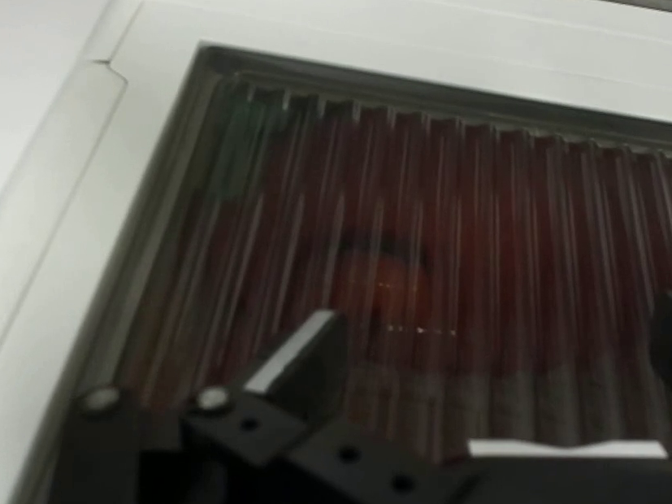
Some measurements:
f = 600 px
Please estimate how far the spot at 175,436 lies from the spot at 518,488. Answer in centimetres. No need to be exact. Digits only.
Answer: 6
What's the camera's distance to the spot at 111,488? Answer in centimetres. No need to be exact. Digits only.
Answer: 9
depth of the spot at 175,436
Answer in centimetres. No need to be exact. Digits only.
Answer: 10
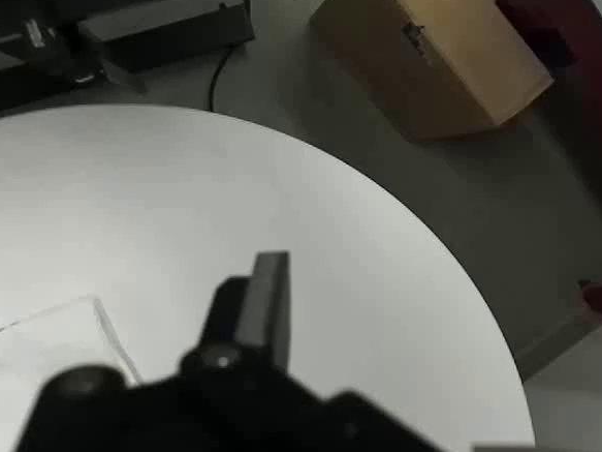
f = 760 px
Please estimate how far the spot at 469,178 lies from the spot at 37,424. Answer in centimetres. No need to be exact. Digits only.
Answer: 152
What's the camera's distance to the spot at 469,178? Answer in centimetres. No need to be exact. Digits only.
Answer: 156
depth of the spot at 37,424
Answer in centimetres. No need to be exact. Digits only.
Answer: 10
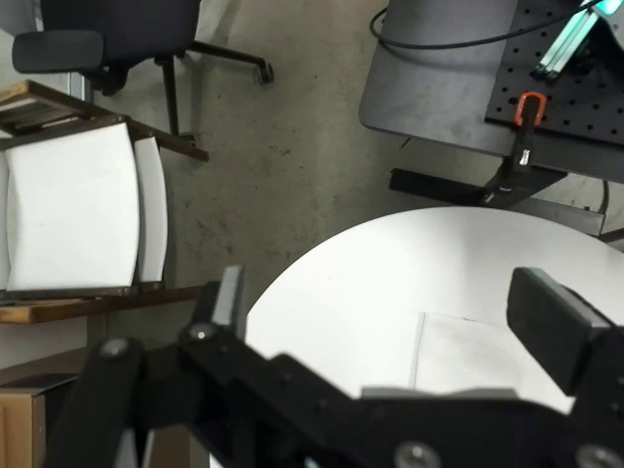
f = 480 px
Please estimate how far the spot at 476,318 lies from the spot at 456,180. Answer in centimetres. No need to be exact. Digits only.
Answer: 71
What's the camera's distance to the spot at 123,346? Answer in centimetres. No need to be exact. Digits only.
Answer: 10
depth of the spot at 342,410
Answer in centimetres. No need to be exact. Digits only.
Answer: 9
